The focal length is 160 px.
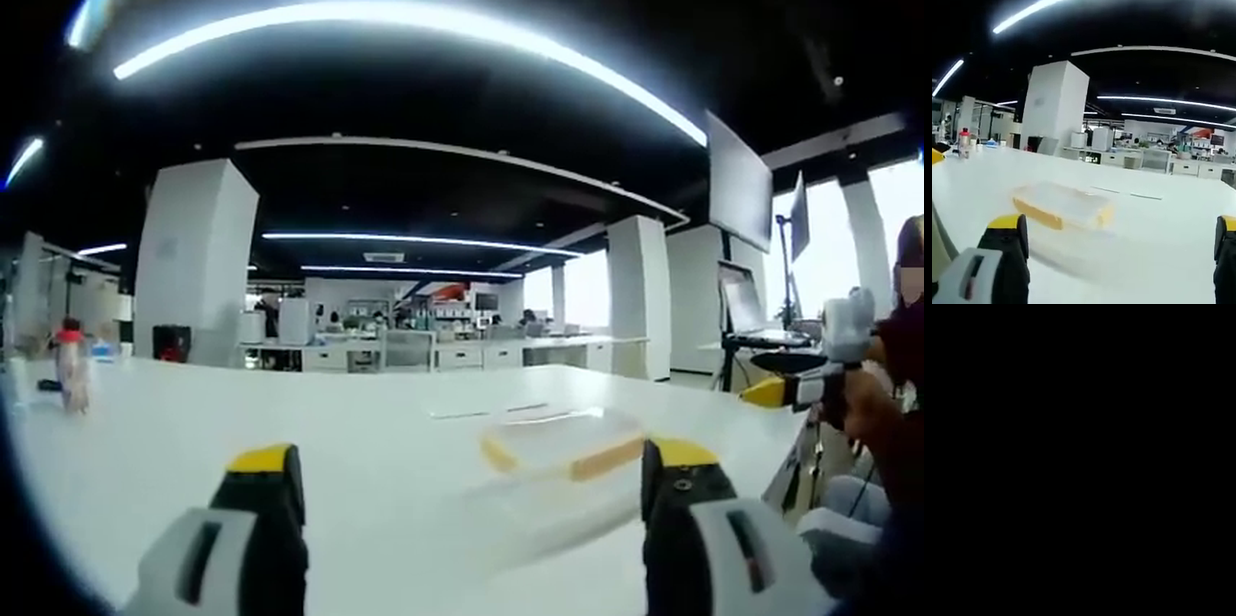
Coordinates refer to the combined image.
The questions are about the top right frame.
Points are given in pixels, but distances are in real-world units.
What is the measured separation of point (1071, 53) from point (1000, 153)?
2.745m

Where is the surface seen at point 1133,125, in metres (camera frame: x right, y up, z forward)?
(1.730, 0.927, 5.585)

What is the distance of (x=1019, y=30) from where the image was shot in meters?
2.288

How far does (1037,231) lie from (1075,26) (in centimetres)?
294.4

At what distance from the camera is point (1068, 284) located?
0.179 m

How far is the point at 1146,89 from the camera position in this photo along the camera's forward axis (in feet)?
14.286

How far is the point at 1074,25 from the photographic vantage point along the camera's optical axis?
7.102 ft

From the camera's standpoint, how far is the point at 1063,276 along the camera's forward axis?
0.638 ft

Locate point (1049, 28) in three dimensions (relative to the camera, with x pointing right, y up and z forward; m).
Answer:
(-0.749, 2.121, 2.265)

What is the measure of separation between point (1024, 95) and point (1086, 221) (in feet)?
13.775

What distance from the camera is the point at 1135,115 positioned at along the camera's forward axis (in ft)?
18.120

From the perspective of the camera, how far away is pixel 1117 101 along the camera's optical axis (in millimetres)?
5491

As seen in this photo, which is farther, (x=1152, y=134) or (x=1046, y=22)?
(x=1152, y=134)

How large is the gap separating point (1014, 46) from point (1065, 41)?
1.166 m

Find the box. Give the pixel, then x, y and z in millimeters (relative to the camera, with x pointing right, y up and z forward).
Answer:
(1065,205), at (-37, -95, 287)

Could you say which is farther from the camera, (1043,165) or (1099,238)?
(1043,165)

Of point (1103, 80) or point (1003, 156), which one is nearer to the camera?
point (1003, 156)

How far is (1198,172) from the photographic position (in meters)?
2.016
